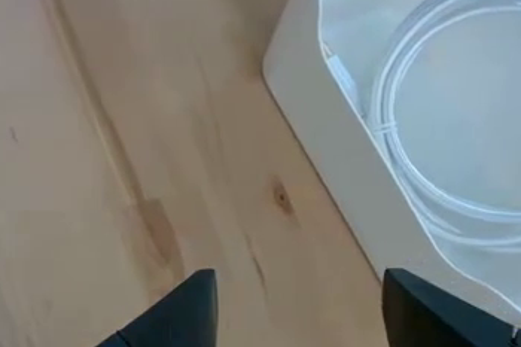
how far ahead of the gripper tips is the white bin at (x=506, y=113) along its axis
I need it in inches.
8.1 inches

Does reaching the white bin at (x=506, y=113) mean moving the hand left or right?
Right

